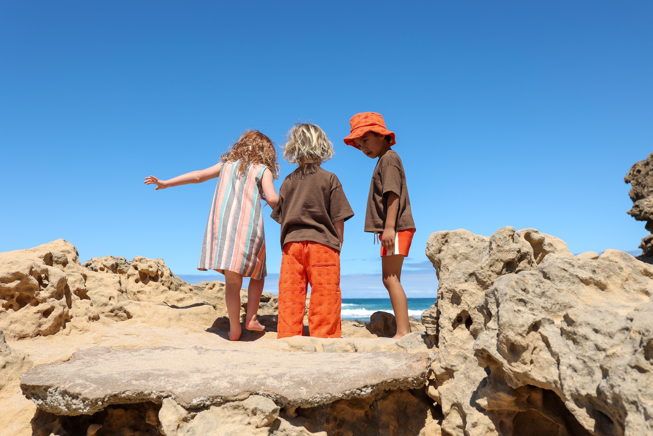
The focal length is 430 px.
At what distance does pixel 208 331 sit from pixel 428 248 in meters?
2.63

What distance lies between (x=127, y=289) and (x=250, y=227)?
2.27 meters

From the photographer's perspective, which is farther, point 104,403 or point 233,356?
point 233,356

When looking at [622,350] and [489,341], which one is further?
[489,341]

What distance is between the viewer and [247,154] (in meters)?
4.48

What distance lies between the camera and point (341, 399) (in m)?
2.45

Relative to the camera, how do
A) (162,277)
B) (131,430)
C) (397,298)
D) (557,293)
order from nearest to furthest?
(557,293), (131,430), (397,298), (162,277)

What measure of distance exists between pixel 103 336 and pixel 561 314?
11.6 ft

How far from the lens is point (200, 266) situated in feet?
13.8

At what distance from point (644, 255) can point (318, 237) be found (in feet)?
32.0

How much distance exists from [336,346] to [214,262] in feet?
4.70

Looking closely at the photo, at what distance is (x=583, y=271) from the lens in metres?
2.17

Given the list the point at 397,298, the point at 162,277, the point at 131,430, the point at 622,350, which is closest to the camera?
the point at 622,350

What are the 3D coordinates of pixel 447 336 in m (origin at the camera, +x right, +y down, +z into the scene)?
(0.75, 0.74, 2.70)

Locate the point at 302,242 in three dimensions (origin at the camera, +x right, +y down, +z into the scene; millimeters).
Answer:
(-222, 225, 4043)

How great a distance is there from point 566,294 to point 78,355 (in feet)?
10.3

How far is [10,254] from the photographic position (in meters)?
4.04

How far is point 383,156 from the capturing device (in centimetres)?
406

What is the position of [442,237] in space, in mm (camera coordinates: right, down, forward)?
(855, 142, 3193)

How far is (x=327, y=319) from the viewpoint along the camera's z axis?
12.9 feet

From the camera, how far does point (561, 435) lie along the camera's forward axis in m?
2.26

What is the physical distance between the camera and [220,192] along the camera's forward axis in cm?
432
